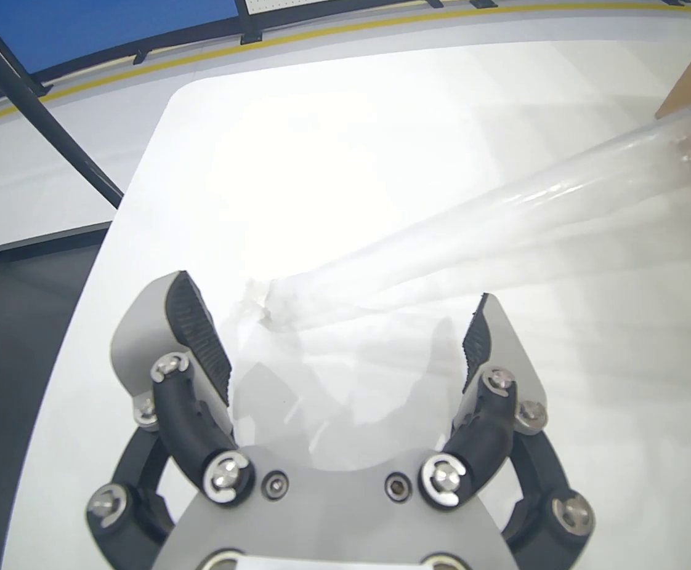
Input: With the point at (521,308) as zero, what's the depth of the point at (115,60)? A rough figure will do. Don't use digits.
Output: Sixty-one inches
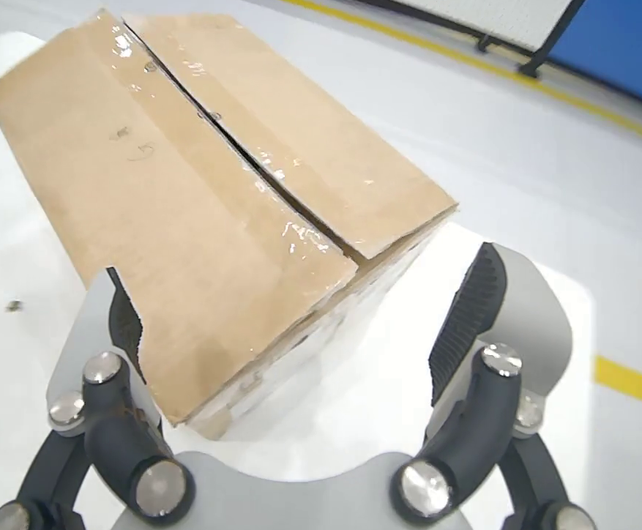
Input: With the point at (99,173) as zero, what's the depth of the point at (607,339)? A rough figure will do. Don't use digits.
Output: Thirty-nine inches
